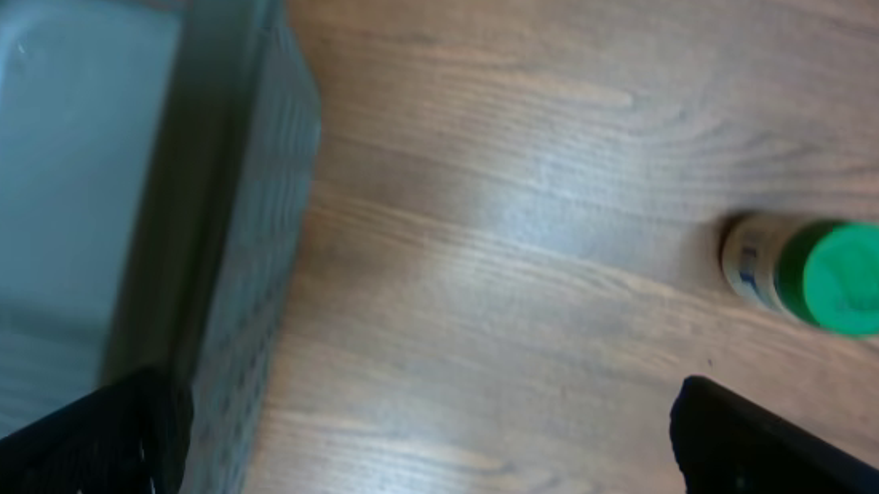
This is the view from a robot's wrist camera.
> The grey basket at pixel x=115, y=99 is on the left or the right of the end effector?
Left.
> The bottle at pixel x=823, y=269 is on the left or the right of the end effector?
Right.
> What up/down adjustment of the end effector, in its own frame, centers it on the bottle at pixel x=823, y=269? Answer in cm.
8.3 cm down.
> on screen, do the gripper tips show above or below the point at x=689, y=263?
Below.
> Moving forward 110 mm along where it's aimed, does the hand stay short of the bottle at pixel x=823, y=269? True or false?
True.
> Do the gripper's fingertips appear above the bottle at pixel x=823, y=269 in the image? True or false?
False.
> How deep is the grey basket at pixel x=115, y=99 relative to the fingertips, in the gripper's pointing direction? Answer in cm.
Around 29.3 cm.
